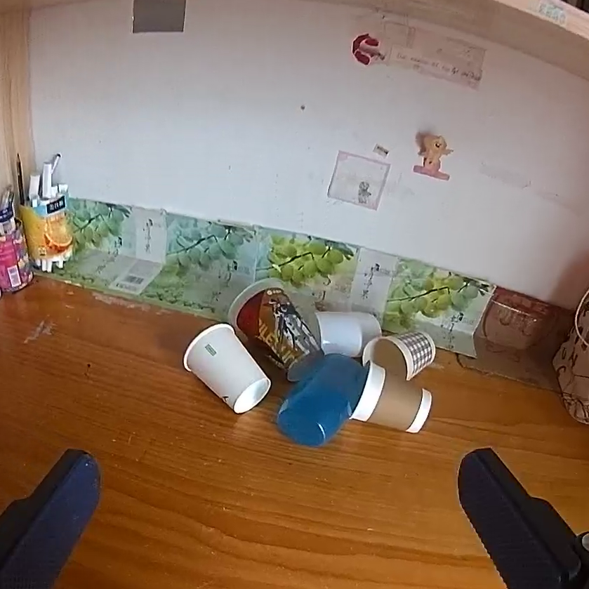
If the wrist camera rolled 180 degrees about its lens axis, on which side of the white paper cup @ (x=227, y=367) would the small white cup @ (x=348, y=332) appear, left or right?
Left
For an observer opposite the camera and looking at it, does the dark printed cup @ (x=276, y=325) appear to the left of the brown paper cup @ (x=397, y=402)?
No
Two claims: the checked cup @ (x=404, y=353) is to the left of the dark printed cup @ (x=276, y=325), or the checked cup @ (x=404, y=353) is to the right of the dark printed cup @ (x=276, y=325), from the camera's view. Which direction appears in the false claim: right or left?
Left
